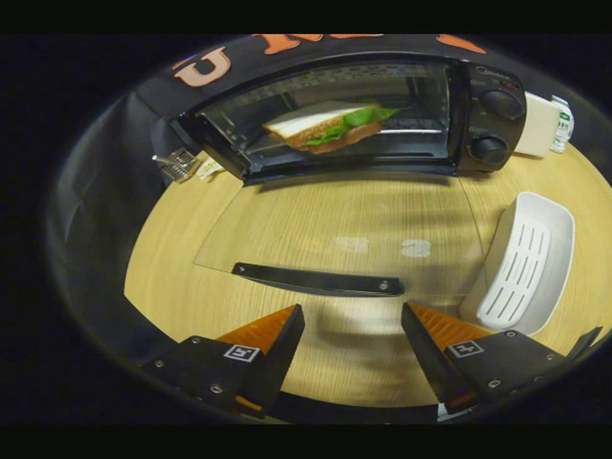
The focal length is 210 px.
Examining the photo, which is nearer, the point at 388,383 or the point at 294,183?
the point at 388,383

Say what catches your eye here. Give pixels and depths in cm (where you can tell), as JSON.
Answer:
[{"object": "black toaster oven", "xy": [485, 121], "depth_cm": 11.0}, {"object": "small bottle", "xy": [563, 124]}, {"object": "sandwich", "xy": [326, 124]}, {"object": "white slotted tray", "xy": [526, 261]}]

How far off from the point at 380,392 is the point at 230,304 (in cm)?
19.4

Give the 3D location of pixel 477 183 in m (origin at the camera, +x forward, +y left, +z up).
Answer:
(0.182, -0.200, 0.069)

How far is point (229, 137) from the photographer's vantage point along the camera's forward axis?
0.261 m

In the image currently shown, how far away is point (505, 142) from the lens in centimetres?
11.6

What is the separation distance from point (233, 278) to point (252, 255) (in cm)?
4.2

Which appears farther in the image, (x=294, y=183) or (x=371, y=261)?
(x=294, y=183)

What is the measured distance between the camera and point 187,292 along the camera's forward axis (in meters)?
0.272

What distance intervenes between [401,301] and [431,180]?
0.543ft

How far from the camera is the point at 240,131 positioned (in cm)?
26.3

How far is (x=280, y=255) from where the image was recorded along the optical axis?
23.6 cm

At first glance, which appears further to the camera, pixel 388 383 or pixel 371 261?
pixel 371 261

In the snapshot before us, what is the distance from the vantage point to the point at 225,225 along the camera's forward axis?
31.3 cm

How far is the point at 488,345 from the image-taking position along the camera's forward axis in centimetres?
5.1

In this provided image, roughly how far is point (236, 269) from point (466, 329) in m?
0.235

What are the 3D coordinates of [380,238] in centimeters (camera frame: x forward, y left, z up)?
(19.9, -7.4, -1.0)

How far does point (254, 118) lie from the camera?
0.263 meters
